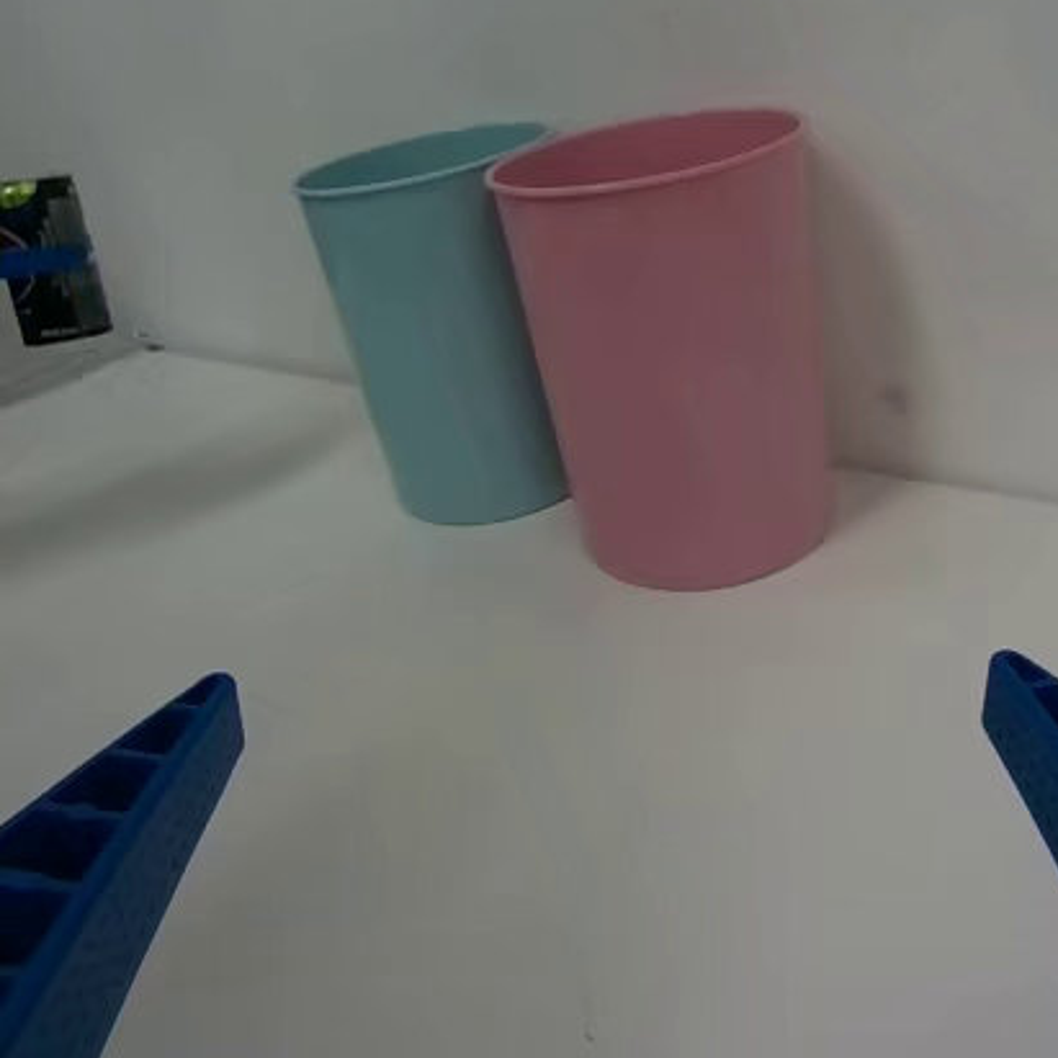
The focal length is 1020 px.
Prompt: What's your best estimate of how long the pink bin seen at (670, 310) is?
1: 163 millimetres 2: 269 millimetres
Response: 2

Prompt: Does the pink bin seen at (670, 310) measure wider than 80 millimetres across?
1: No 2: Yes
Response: 2

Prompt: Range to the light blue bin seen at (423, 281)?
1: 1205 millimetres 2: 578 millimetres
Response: 2

